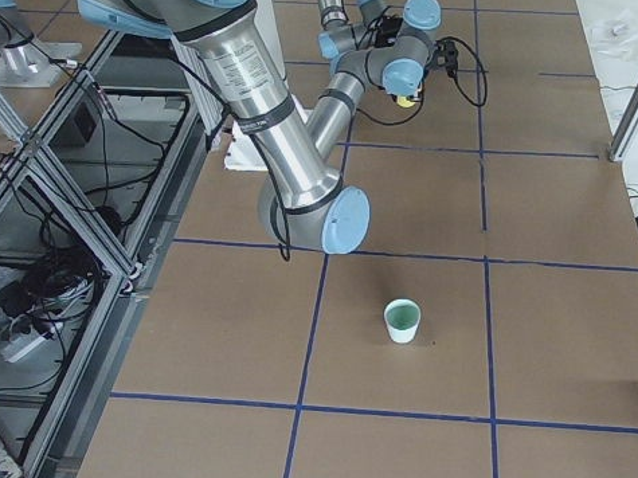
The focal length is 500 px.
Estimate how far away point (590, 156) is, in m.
1.448
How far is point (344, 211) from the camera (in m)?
0.818
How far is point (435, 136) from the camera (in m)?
1.508
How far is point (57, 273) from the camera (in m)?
1.998
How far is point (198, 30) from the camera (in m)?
0.609
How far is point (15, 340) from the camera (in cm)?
187.5
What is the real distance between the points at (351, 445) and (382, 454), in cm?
6.4
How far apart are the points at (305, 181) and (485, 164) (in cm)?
78.4
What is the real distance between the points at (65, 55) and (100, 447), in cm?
147.0
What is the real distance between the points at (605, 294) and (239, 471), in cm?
89.2
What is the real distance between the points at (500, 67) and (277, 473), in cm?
144.9
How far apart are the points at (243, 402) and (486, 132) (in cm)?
103.5
